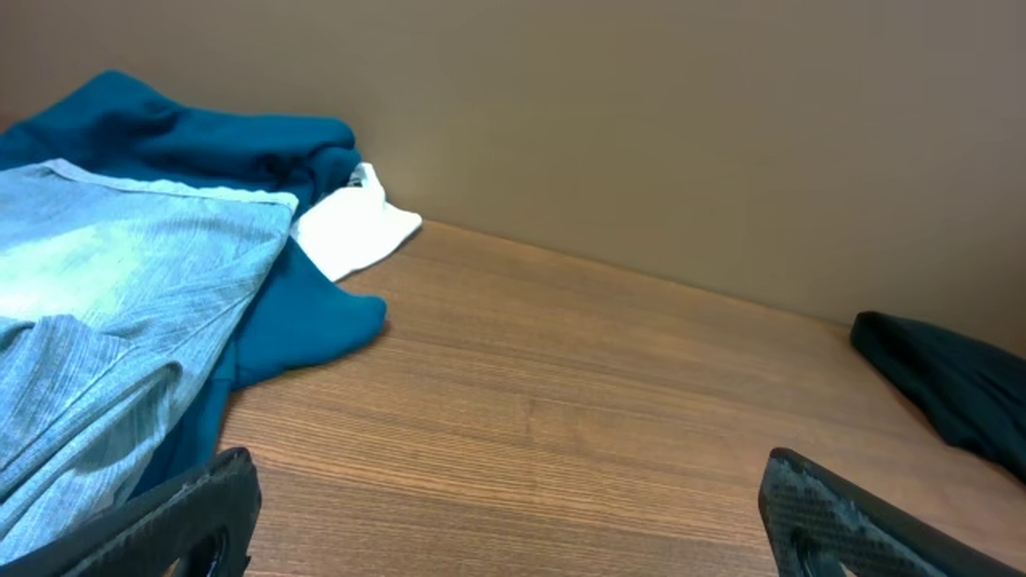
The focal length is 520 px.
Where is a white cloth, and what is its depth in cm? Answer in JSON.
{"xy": [350, 231], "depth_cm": 49.7}
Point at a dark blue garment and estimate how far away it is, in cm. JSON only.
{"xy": [116, 129], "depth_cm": 46.2}
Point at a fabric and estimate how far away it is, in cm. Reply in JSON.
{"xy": [956, 375], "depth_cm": 57.1}
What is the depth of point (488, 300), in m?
0.499
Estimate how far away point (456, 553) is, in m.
0.269
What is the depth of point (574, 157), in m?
0.583
